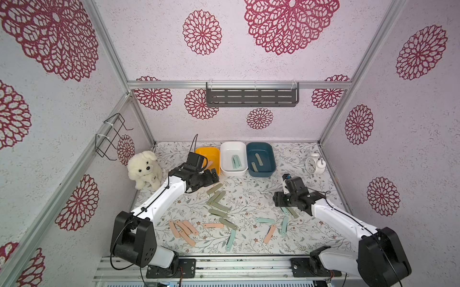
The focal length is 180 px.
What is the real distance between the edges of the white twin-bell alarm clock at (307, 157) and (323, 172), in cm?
11.9
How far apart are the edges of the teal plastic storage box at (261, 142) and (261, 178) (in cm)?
23.3
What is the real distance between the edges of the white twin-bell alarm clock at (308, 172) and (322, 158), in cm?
11.8
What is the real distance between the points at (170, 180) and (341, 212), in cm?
53.2
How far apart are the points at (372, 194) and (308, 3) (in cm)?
88.2
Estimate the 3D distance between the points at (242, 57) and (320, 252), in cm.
89.7
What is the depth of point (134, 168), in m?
0.872
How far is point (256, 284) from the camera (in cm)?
72.3
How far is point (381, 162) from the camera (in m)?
0.802
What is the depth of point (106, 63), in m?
0.832
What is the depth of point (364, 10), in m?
0.725
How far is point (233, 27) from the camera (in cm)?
76.7
